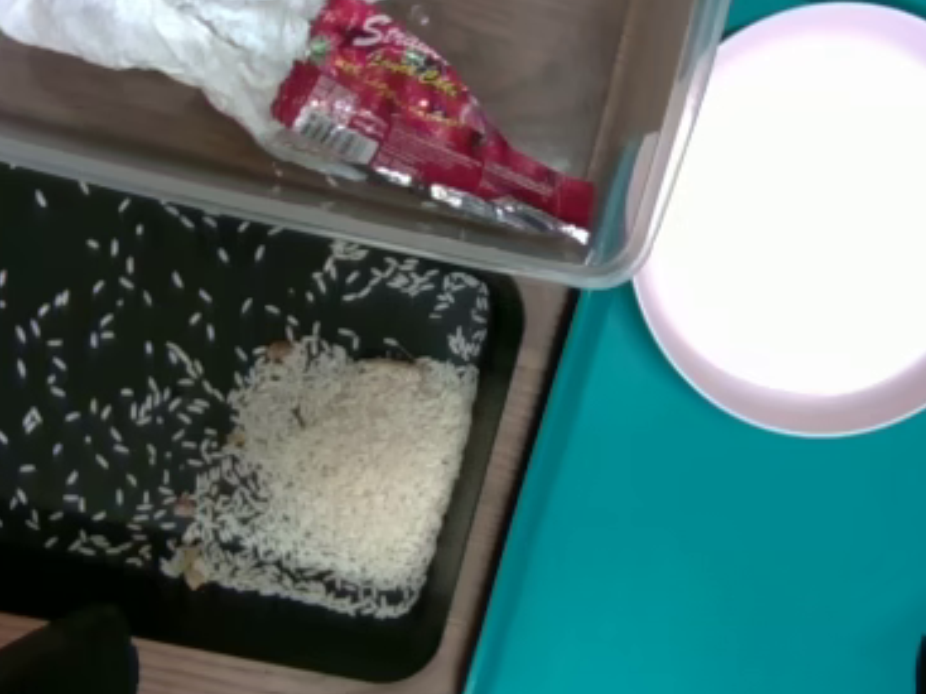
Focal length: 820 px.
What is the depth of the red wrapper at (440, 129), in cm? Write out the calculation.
Real size ~ 12.4 cm
Opposite edges: (306, 60), (591, 207)
Size in the image = sqrt((591 - 306)**2 + (207 - 60)**2) = 321 px
Depth = focal length * real size / size in the image = 820 * 12.4 / 321 = 31.7 cm
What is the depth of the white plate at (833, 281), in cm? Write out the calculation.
Real size ~ 18.6 cm
Opposite edges: (777, 429), (925, 21)
Size in the image = sqrt((925 - 777)**2 + (429 - 21)**2) = 434 px
Depth = focal length * real size / size in the image = 820 * 18.6 / 434 = 35.1 cm
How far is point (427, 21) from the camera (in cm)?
34.1
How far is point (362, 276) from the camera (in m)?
0.36
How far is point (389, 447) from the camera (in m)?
0.37
